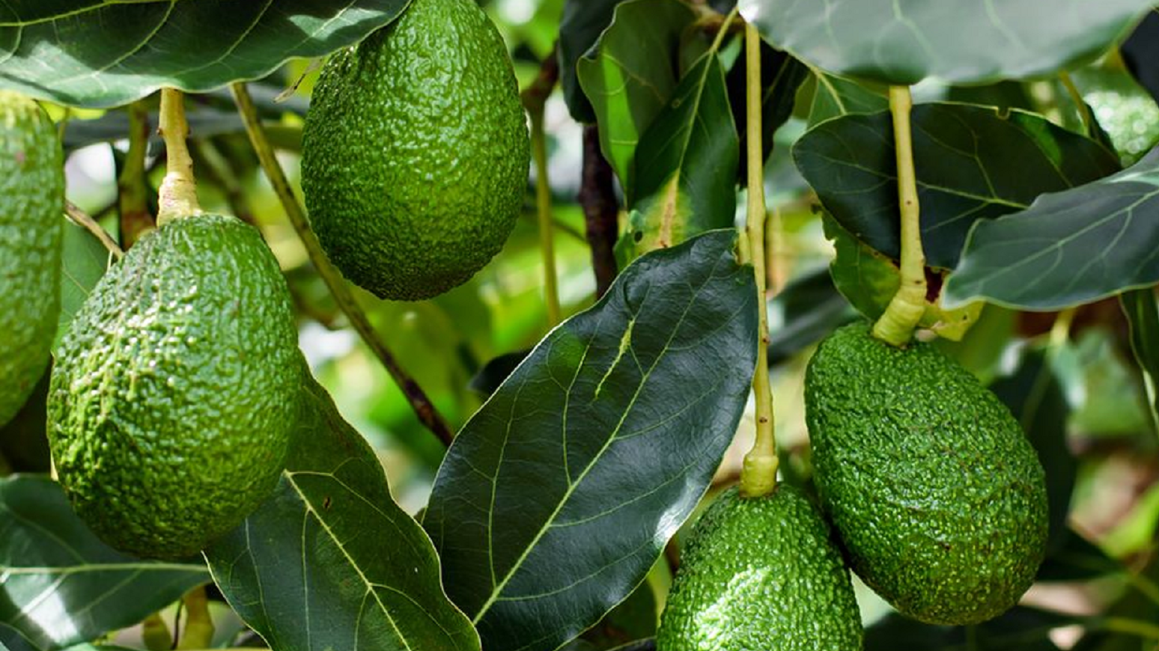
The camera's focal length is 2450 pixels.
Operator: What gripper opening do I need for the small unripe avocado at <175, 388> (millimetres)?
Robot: My estimate is 67 mm.
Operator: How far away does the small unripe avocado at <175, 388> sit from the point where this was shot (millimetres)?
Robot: The depth is 658 mm.
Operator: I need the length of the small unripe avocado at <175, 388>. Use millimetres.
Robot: It measures roughly 94 mm.
